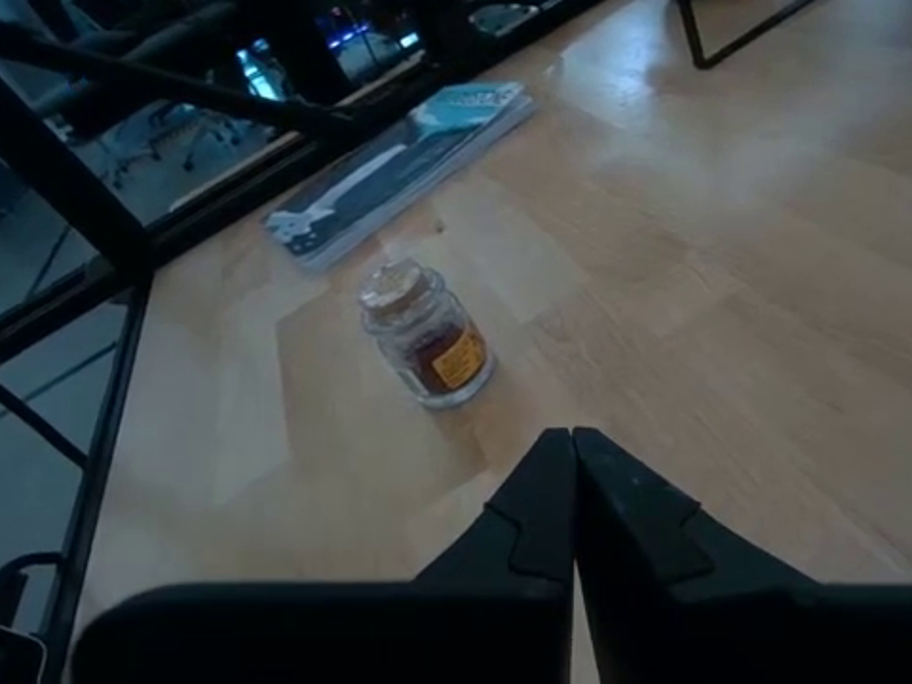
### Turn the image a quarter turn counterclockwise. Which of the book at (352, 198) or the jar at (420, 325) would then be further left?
The book

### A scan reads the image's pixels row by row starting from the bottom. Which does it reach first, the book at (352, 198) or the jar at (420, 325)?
The jar

